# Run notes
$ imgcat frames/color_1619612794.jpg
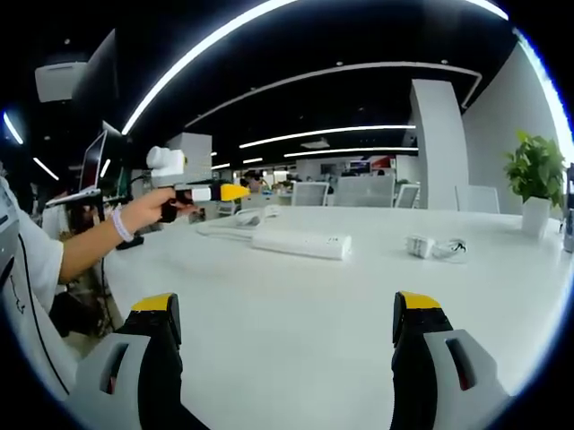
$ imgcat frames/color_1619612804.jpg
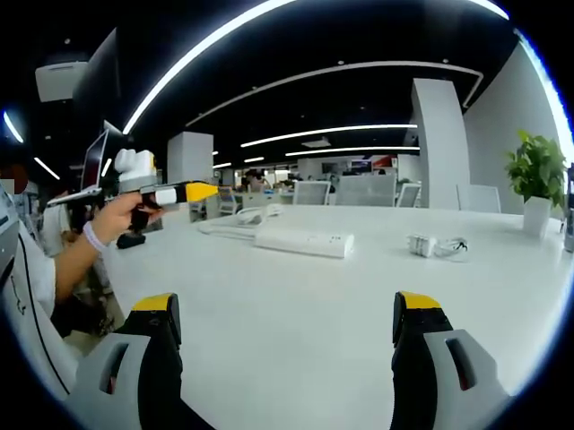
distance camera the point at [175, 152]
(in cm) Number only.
409.8

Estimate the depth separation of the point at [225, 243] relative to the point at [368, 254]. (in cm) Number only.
11.0

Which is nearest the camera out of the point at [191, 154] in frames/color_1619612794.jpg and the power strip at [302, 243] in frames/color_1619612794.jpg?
power strip at [302, 243] in frames/color_1619612794.jpg

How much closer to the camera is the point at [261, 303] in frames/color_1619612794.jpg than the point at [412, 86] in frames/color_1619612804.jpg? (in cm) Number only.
184.0

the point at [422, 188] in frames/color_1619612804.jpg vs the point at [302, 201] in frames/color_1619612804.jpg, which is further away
point at [422, 188] in frames/color_1619612804.jpg

